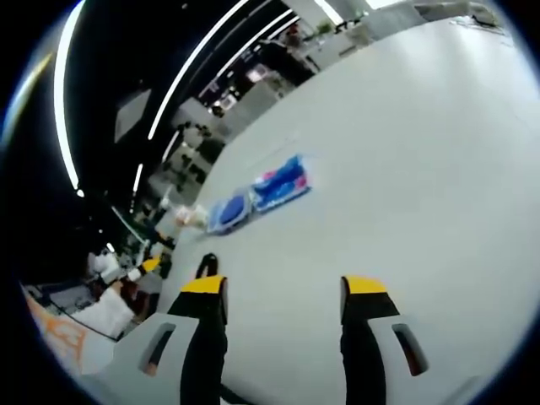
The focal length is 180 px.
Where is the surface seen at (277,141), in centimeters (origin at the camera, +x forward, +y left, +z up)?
(54.3, 0.5, 17.7)

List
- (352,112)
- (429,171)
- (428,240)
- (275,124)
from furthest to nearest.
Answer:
1. (275,124)
2. (352,112)
3. (429,171)
4. (428,240)

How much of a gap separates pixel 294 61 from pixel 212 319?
285.0 cm

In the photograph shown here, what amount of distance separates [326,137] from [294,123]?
207mm

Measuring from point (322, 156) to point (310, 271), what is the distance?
0.697ft

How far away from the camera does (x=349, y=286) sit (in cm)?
8.4

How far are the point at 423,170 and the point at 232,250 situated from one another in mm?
372

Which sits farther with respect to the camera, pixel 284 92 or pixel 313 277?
pixel 284 92

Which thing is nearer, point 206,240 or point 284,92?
point 206,240

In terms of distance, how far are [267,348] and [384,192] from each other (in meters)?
0.250

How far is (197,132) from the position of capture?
11.150 feet

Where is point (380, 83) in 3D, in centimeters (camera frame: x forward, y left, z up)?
(32.3, -25.2, 28.5)

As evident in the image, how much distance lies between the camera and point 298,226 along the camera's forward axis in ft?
0.885

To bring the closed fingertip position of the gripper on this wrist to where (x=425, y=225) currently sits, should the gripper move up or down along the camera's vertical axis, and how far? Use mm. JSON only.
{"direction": "up", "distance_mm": 27}

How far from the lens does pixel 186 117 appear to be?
3880mm

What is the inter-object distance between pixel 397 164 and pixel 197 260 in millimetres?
541

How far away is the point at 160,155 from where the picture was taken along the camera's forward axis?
4.155m

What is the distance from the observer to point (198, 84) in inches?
138.52

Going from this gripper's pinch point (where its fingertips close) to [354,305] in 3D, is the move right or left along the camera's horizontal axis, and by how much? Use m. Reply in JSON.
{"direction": "right", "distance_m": 0.025}

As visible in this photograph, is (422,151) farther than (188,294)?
Yes

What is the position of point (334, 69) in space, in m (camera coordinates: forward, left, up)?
(0.624, -0.250, 0.576)

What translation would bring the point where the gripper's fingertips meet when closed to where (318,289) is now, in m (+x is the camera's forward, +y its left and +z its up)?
(0.056, -0.035, -0.051)

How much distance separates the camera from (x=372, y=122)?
0.275m

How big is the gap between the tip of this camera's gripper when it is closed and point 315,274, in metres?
0.088

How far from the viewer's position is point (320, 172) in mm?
306

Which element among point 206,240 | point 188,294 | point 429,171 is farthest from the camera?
point 206,240

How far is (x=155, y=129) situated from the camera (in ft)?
12.279
